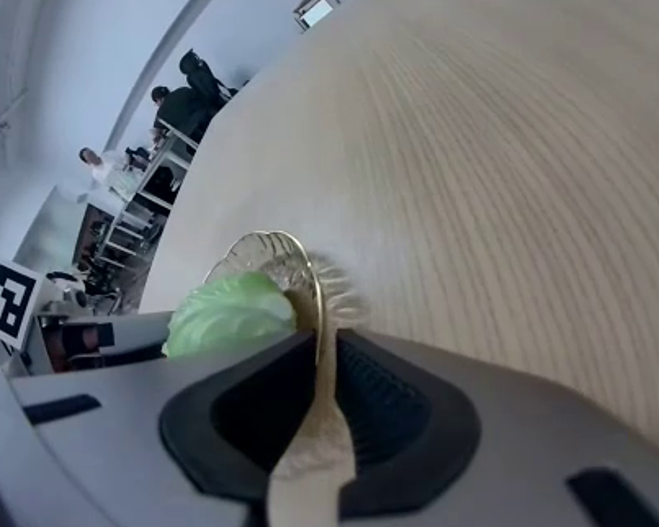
Of the surface at 123,61 and the surface at 407,192, the one nearer the lens is the surface at 407,192.
The difference in camera distance, the surface at 118,261 minus the surface at 131,136, is 205 cm.
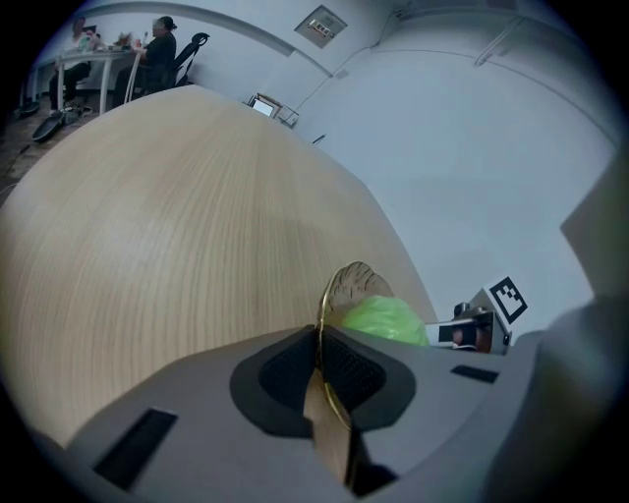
Of the surface at 449,205 and the surface at 188,232, the one nearer the lens is the surface at 188,232.
